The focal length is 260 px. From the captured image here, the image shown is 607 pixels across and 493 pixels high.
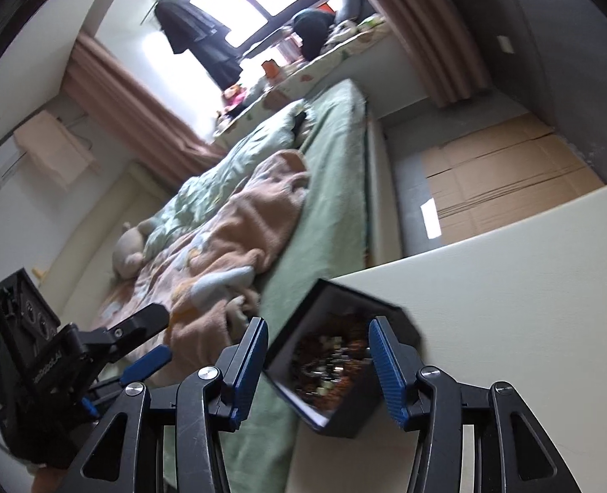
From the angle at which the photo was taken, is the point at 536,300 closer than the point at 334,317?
Yes

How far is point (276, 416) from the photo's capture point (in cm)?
24.0

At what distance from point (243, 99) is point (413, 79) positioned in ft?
4.622

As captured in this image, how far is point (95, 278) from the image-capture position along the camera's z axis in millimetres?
1470

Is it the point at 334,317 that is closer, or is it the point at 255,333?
the point at 255,333

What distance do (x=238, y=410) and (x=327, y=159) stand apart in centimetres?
60.4

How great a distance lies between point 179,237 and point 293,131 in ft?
2.048

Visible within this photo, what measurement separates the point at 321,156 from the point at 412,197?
0.537 meters

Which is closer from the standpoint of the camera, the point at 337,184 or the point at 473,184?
the point at 337,184

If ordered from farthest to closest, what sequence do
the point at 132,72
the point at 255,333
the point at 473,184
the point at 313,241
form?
the point at 132,72
the point at 473,184
the point at 313,241
the point at 255,333

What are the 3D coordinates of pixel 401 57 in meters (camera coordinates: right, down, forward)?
(0.545, -1.107, 1.130)

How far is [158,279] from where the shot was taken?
2.630 feet

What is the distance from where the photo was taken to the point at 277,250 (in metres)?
0.443

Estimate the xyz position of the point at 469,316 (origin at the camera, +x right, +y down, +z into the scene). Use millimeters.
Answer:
(141, 59, 182)

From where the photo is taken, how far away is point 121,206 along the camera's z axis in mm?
1862

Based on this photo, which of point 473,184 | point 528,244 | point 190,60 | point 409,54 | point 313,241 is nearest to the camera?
point 528,244

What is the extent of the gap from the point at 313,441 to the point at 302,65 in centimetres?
182.7

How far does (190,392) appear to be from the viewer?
67 mm

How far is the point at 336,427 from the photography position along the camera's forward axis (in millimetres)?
151

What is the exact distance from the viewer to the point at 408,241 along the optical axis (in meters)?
0.861

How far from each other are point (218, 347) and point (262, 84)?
7.337 feet

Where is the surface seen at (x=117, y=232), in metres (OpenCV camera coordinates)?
(-1.554, -0.136, 1.758)

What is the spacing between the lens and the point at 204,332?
1.024ft
